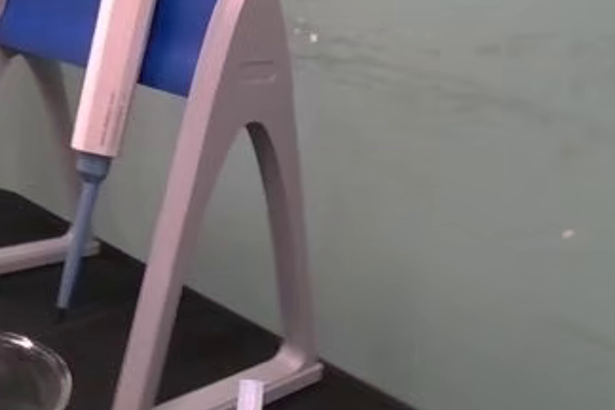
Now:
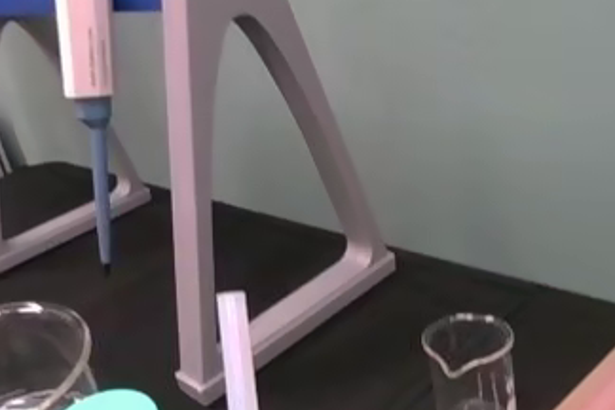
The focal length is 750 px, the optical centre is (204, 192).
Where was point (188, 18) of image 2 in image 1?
[212, 112]
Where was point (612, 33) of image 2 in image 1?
[545, 215]
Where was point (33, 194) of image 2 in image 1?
out of view
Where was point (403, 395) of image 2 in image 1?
out of view
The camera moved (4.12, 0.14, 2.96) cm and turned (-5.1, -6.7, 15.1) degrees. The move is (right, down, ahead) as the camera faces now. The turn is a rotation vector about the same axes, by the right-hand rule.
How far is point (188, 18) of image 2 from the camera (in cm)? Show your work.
In image 1: (212, 112)
Lens distortion: small
With the camera's turn undone = (212, 112) rotated by (5.1, 6.7, -15.1) degrees = (269, 33)
Disparity in x = 269 - 188 = 81 px
Pixels from centre = 269 - 204 = 65 px
Depth = (focal length * move right - pixels from centre * move ahead) / disparity = (750 * 4.12 - 65 * 2.96) / 81 = (3090 - 192.4) / 81 = 2897.6 / 81 = 35.8 cm
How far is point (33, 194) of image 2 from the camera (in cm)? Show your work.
In image 1: out of view, so can't triangulate
Estimated depth: about 79.7 cm
